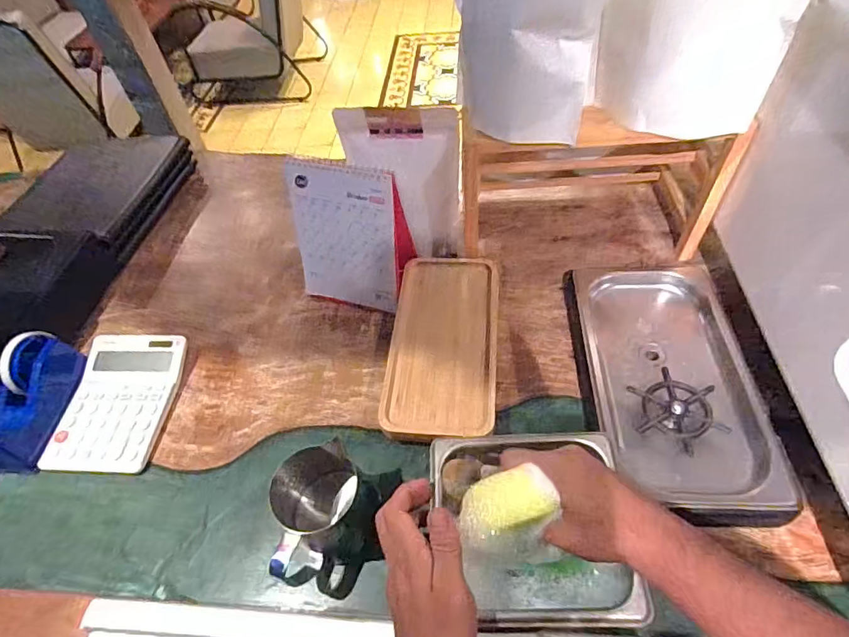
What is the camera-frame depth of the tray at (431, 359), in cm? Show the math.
Edge pixels: (441, 258), (436, 438)
Real span parallel to the image plane ~ 24.0 cm
Apparent span = sqrt((441 - 436)**2 + (438 - 258)**2) = 180 px
Focal length ~ 490 px
Depth = focal length * real span / apparent span = 490 * 24.0 / 180 = 65.3 cm
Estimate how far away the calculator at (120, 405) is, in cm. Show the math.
Edge pixels: (38, 468), (186, 339)
Real span parallel to the image plane ~ 25.9 cm
Apparent span = sqrt((186 - 38)**2 + (468 - 339)**2) = 196 px
Depth = focal length * real span / apparent span = 490 * 25.9 / 196 = 64.8 cm
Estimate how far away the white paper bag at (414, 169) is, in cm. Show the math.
Edge pixels: (419, 107), (419, 255)
Real span parallel to the image plane ~ 20.7 cm
Apparent span = 255 - 107 = 148 px
Depth = focal length * real span / apparent span = 490 * 20.7 / 148 = 68.5 cm
